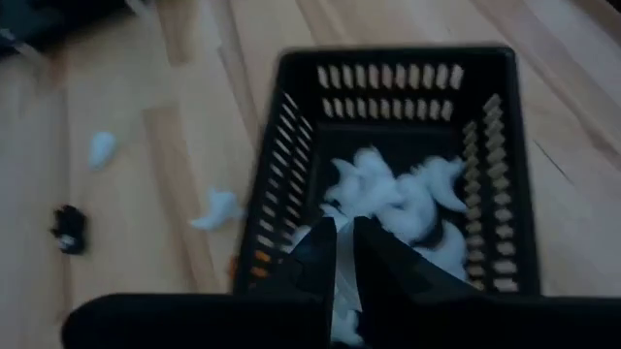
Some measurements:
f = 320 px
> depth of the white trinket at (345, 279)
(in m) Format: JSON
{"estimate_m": 0.158}
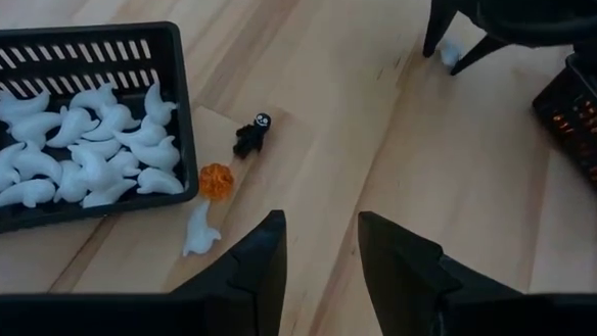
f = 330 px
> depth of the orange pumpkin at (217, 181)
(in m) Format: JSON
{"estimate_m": 0.218}
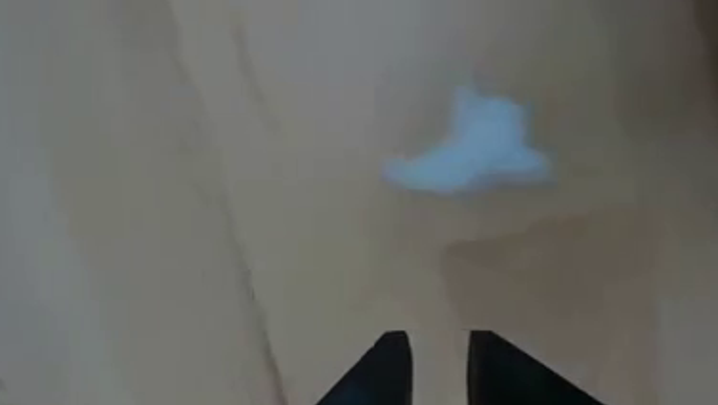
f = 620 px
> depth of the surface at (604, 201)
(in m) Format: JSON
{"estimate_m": 0.138}
